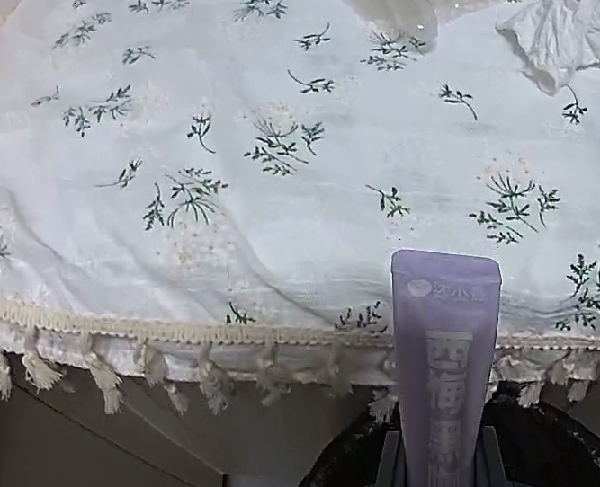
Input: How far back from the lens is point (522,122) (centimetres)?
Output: About 27.8 cm.
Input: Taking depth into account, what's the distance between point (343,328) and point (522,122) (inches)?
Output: About 5.8 in.
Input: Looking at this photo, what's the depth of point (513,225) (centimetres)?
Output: About 24.2 cm.
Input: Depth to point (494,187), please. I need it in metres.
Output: About 0.254 m.
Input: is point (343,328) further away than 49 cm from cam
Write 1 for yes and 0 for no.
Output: 0
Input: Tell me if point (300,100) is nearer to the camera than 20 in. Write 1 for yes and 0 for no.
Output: 1
